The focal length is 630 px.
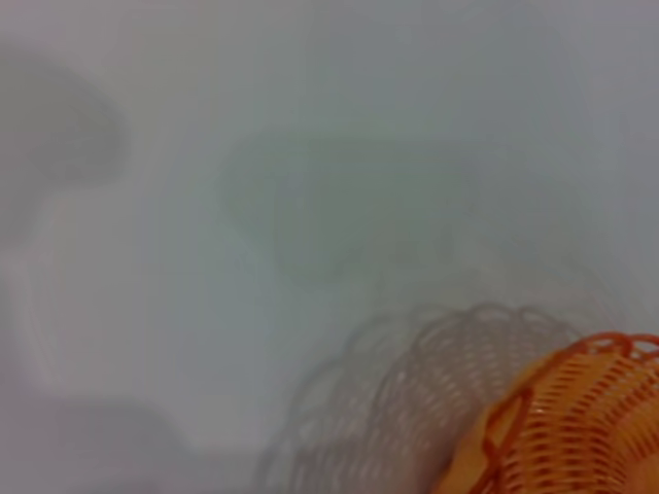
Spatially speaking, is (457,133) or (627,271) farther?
(627,271)

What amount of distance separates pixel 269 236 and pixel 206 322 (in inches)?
1.38

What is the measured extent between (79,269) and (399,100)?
0.137m

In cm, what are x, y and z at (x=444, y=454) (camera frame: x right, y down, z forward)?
(4.5, 7.6, 23.3)

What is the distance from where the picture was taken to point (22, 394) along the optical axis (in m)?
0.149

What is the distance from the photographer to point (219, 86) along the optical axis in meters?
0.195

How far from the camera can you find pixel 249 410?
0.610ft

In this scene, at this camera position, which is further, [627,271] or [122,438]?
[627,271]

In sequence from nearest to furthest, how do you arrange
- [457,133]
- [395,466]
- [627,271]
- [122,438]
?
[122,438], [395,466], [457,133], [627,271]

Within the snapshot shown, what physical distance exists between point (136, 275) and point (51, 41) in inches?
2.56

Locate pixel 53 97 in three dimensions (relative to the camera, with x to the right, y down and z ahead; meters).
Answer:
(-0.070, -0.040, 0.164)

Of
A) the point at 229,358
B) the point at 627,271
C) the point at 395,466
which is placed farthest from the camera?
the point at 627,271

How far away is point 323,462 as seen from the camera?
7.86 inches

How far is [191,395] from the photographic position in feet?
0.575

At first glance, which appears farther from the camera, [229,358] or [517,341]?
[517,341]

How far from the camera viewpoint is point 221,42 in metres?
0.198

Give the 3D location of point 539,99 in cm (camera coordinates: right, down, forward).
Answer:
(10.4, -7.2, 30.3)

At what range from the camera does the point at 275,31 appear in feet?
0.693

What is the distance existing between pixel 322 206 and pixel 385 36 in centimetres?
7.6

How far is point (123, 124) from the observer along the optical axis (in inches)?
6.87

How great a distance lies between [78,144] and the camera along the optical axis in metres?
0.166

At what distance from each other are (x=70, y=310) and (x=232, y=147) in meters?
0.069

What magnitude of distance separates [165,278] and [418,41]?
0.479 feet
